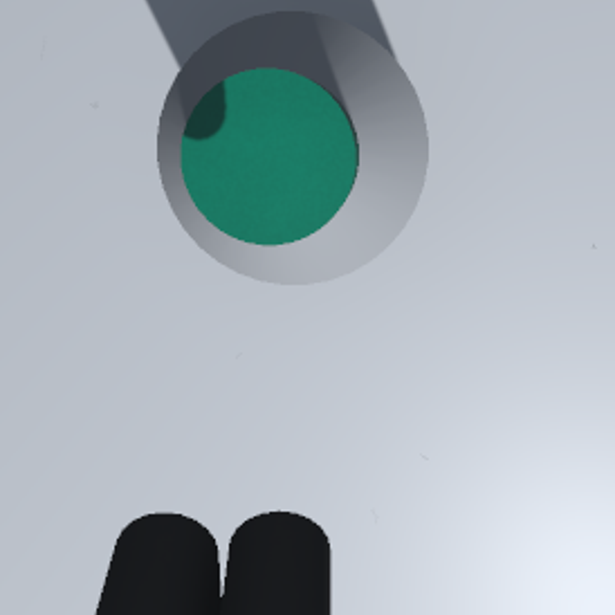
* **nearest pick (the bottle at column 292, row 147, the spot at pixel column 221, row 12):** bottle at column 292, row 147
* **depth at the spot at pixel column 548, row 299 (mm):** 274
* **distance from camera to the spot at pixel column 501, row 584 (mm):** 293
